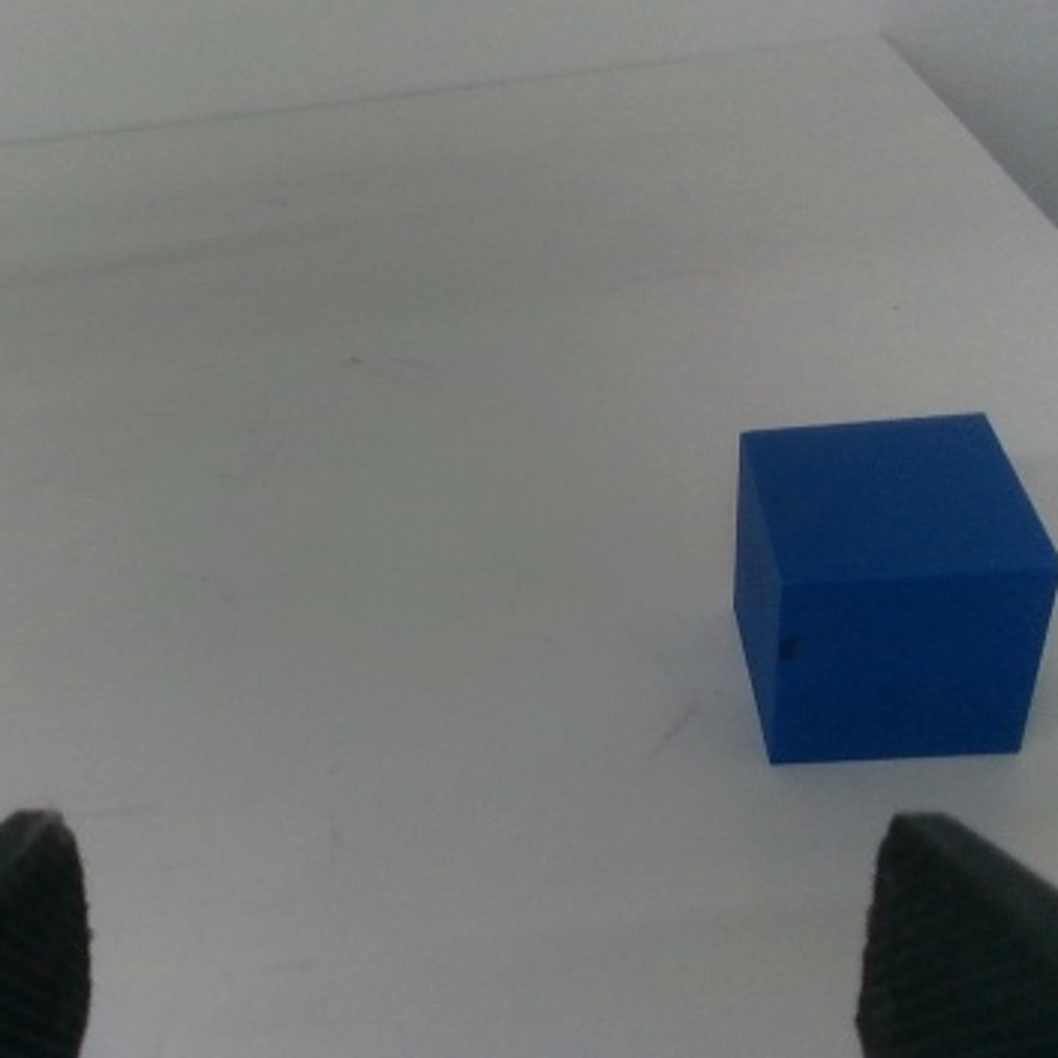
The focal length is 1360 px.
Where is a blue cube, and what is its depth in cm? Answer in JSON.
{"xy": [897, 566], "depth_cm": 25.5}
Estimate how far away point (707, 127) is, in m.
0.545
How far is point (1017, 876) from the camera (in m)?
0.102
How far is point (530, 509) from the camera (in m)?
0.364
